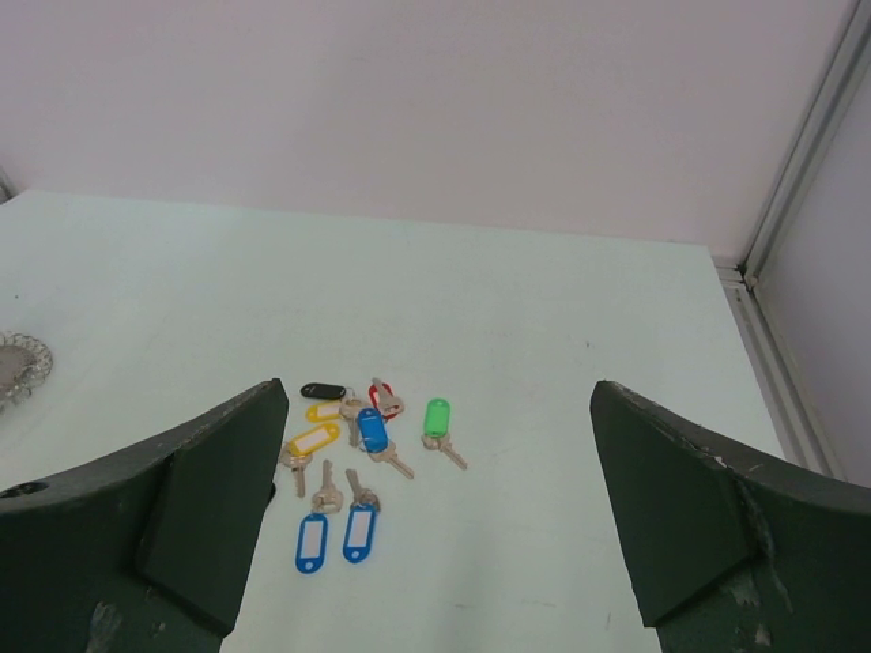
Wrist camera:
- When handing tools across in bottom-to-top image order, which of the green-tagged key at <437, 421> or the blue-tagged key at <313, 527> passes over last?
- The green-tagged key
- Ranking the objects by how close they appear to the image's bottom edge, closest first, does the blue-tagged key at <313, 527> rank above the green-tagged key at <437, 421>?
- Yes
